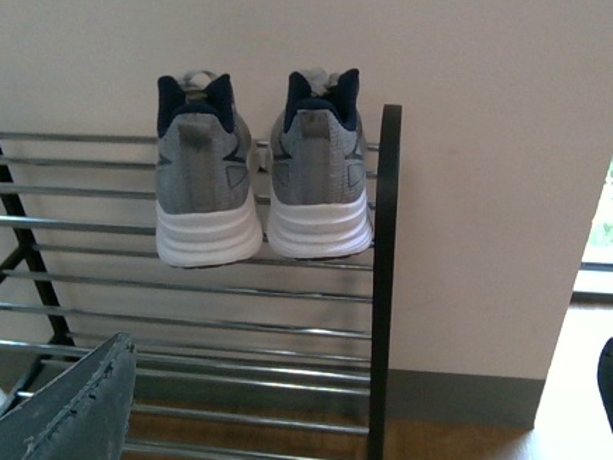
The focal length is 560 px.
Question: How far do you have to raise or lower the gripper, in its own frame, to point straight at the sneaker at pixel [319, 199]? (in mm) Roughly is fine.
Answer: down: 112 mm

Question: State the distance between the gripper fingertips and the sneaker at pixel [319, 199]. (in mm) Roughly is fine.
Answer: 299 mm

